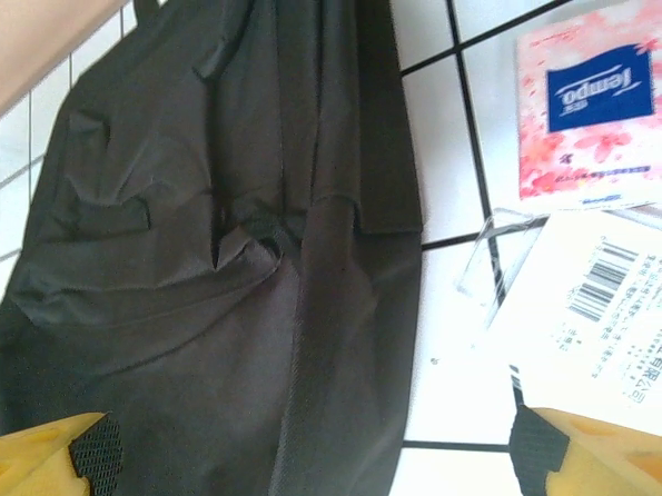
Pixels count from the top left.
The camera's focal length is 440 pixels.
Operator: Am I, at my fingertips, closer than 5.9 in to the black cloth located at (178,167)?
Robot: nope
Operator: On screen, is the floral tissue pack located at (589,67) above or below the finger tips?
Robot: In the image, the floral tissue pack located at (589,67) is above the finger tips.
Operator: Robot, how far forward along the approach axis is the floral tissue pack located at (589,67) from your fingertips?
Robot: The remaining forward travel before the fingers are even with the floral tissue pack located at (589,67) is 4.5 in.
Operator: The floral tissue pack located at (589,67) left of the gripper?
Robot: nope
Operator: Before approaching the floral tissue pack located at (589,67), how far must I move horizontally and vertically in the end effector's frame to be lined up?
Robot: The sideways and vertical offset from the gripper's axis to the floral tissue pack located at (589,67) is 4.2 in to the right and 2.7 in up.
